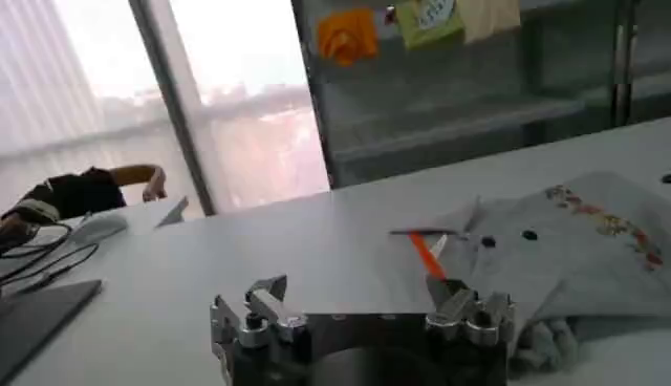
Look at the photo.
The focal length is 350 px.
Prompt: The surface at (558, 188) vs the surface at (505, 259): how much deeper into the scene is the first (mm)? A rough figure will do.
Response: 85 mm

Prompt: From this vantage point, how far off is the surface at (591, 230) (mm)? A rough figure will do.
Response: 325 mm

Prompt: The surface at (288, 121) or the surface at (245, 258), farther from camera?
Response: the surface at (288, 121)

Prompt: How much distance separates the camera from the surface at (647, 163) (mm)? A rough figure will do.
Response: 510 mm

Prompt: How long would a straight line from the surface at (346, 296) to the surface at (245, 258) be (mm)? A rough figure will do.
Response: 185 mm

Prompt: What's the as-the-crow-flies distance from the surface at (558, 188) to the surface at (591, 230) (mm)? A rough figure will do.
Response: 88 mm

Prompt: Estimate how far from the lens the surface at (346, 296) is. [mm] A rough figure will do.
Response: 362 mm

